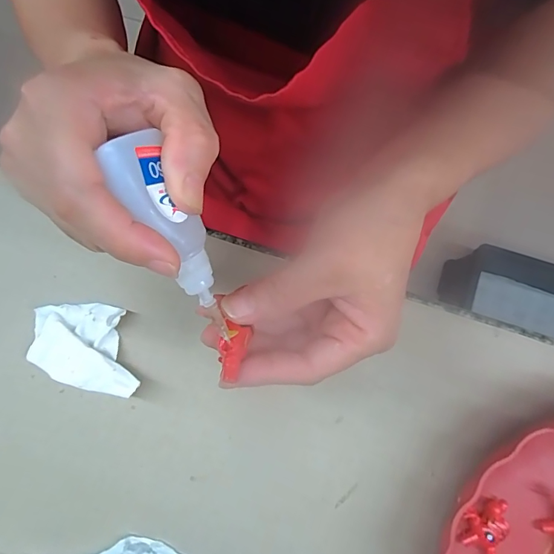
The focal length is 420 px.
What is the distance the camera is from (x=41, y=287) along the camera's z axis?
301 millimetres

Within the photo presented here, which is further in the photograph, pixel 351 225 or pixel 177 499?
pixel 177 499

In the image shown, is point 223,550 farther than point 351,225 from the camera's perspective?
Yes

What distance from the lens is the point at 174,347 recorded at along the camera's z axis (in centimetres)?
30.0

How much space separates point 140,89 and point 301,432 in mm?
241

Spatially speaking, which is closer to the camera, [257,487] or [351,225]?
[351,225]

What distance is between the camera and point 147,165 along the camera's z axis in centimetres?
15.1

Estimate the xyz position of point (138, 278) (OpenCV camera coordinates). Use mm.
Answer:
(-102, 1, 301)

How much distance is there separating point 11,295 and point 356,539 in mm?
301

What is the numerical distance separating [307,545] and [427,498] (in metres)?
0.089

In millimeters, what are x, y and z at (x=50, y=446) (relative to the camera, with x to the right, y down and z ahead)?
(-160, 119, 288)

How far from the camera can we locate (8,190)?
1.003 feet

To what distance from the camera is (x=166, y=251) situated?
151mm

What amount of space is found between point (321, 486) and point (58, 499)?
181mm

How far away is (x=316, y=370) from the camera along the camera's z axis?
198mm

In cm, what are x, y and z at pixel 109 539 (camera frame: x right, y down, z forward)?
(-11.4, 17.7, 27.9)

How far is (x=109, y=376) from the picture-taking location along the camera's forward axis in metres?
0.273

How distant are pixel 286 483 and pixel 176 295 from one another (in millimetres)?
154

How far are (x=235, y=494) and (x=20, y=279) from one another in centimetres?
21.9

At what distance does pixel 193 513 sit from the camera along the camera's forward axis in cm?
28.7

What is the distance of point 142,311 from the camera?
11.82 inches
